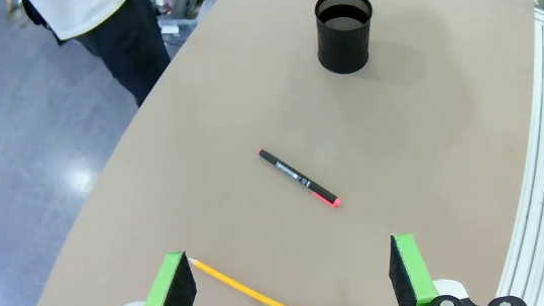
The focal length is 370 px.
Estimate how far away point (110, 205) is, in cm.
51.7
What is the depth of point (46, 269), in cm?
147.2
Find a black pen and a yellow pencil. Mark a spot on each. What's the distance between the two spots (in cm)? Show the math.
Black pen: at (329, 198), depth ≈ 47.3 cm
Yellow pencil: at (210, 270), depth ≈ 45.3 cm
Difference across the image ≈ 18.1 cm
Depth difference = 47.3 - 45.3 = 2.0 cm
Distance = sqrt(difference across the image^2 + depth difference^2) = sqrt(18.1^2 + 2.0^2) = 18.2 cm
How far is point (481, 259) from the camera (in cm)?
41.6
